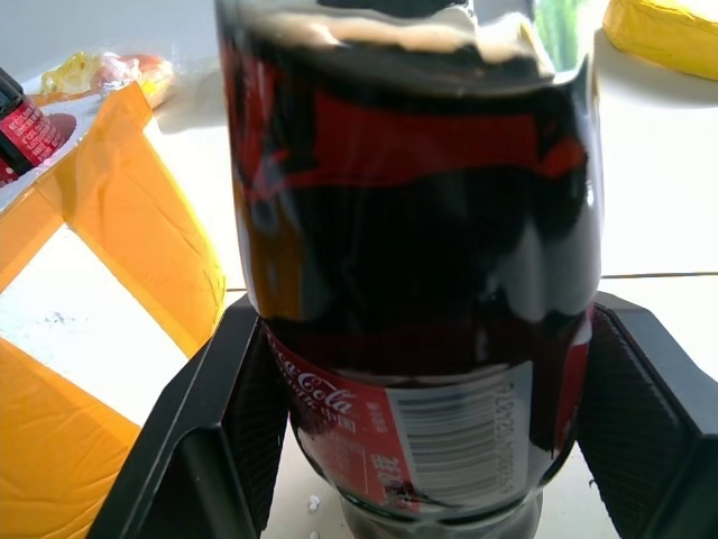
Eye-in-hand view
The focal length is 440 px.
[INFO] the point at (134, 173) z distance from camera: 15.6 centimeters.
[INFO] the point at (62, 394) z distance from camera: 12.0 centimeters.
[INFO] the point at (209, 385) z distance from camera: 6.2 centimeters.
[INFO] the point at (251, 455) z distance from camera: 6.4 centimeters.
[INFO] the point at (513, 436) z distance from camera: 6.0 centimeters.
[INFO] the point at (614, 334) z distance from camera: 6.7 centimeters.
